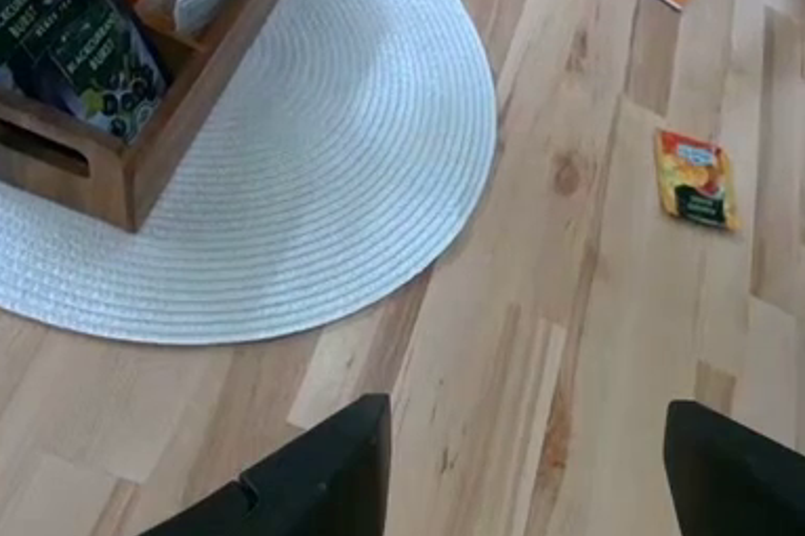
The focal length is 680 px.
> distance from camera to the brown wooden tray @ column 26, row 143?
0.285 metres
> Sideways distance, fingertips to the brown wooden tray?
left: 0.203 metres
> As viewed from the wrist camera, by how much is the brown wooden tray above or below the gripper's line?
up: 0.026 metres
